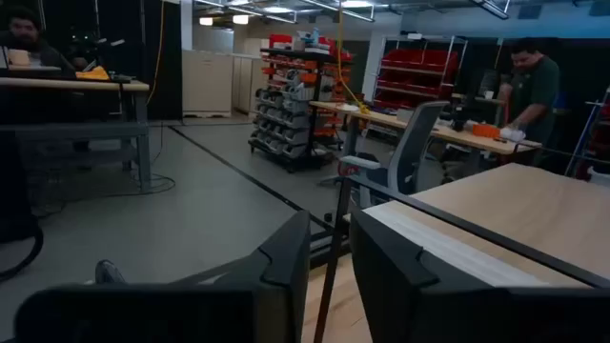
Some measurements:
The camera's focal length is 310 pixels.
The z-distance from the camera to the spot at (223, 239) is 5.9 ft.
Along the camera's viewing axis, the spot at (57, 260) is 4.8 ft out.
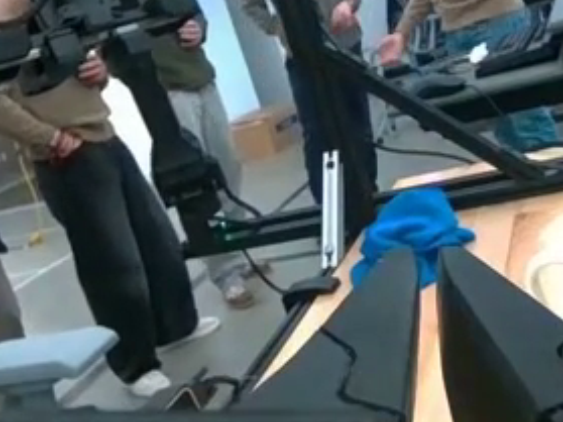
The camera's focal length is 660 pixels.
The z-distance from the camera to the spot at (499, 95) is 3.6 ft.
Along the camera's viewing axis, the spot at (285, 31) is 2.5 ft out.
